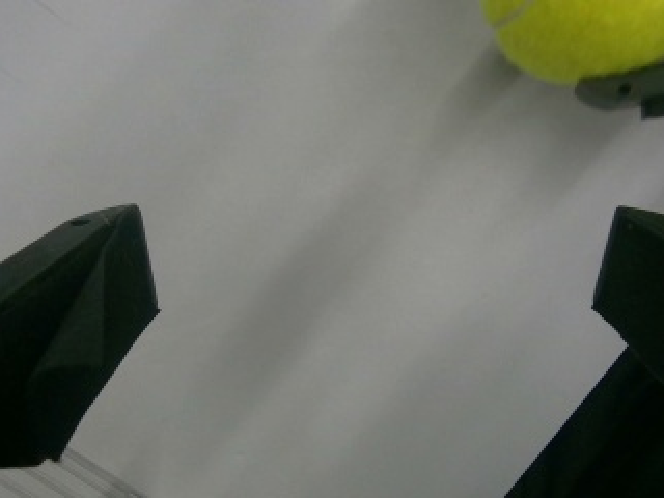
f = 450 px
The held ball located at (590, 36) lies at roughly 11.6 cm from the camera.
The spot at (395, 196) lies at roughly 19.7 cm from the camera.
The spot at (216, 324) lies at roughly 20.1 cm from the camera.
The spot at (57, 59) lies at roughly 18.9 cm from the camera.
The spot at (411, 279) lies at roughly 20.1 cm from the camera.
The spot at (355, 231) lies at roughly 19.8 cm from the camera.
